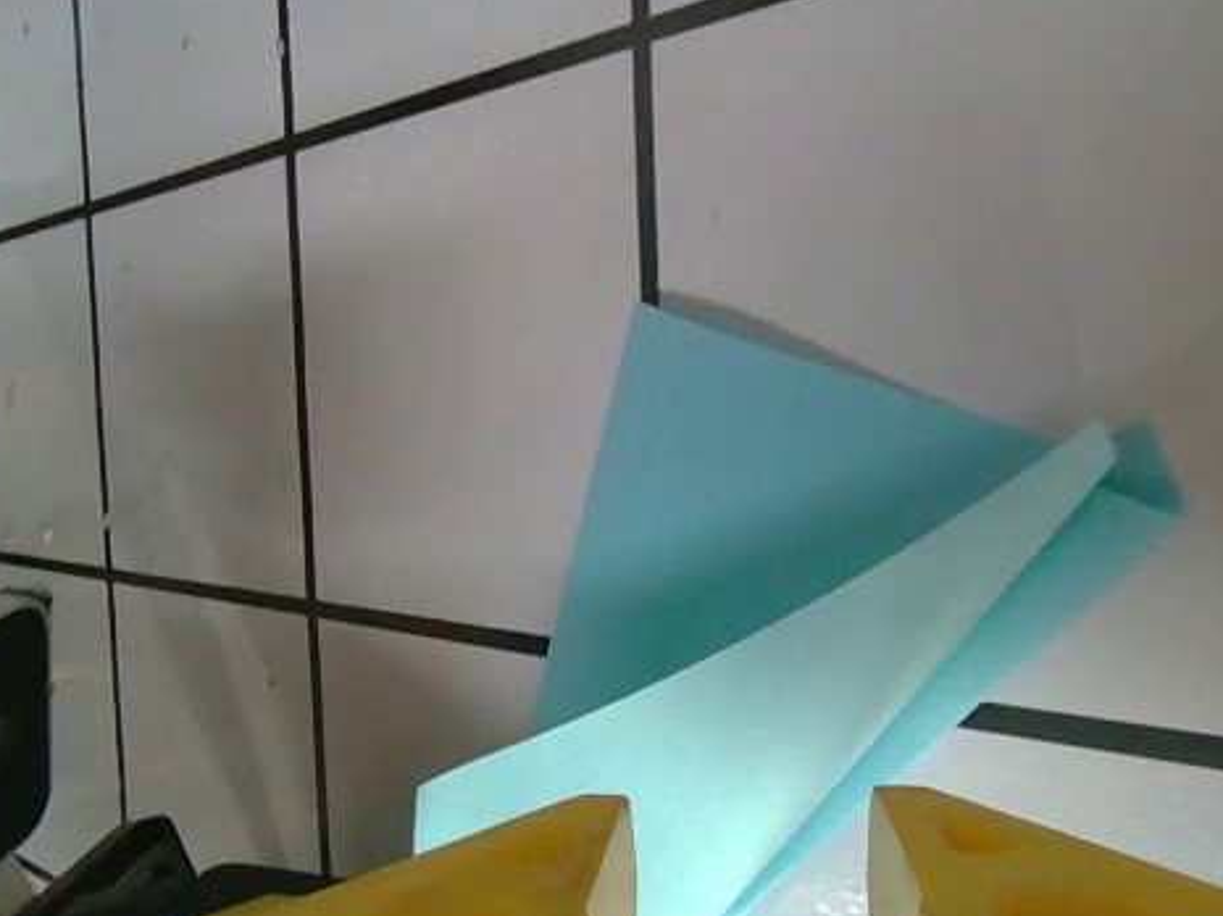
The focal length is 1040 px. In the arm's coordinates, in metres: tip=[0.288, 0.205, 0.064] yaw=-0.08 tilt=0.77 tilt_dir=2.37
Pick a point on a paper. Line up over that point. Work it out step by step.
Paper: pixel (821, 556)
Where the gripper would land: (987, 721)
Gap right in the picture: about -0.025 m
Gap up in the picture: about 0.020 m
Picture right, in the arm's axes = (cos(yaw), sin(yaw)) = (cos(-0.08), sin(-0.08)) = (0.997, -0.080)
Picture up, in the arm's axes = (-sin(yaw), cos(yaw)) = (0.080, 0.997)
Move = gap right * picture right + gap up * picture up = -0.025 * (0.997, -0.080) + 0.020 * (0.080, 0.997) = (-0.023, 0.022) m
Goal = tip + move = (0.288, 0.205) + (-0.023, 0.022) = (0.265, 0.227) m
Distance to move = sqrt((-0.023)^2 + 0.022^2) = 0.032 m
Lined up before moving (within 0.02 m)? 0.032 >= 0.02, so no
